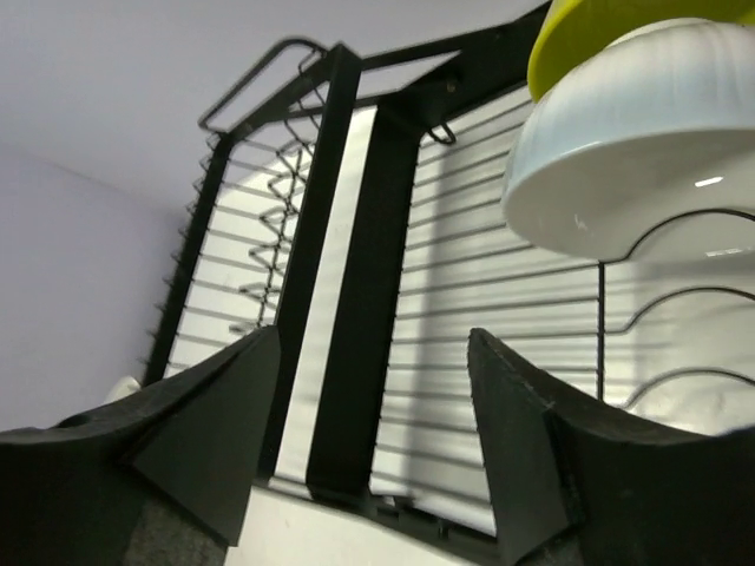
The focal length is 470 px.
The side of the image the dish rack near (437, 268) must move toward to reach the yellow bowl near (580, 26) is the right.
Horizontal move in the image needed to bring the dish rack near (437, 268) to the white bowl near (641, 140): right.
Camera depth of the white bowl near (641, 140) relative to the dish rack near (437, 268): closer.
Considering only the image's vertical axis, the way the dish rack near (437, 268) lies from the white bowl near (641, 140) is down.
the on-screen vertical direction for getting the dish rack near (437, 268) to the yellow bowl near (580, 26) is up
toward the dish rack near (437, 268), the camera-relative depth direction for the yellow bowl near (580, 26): farther
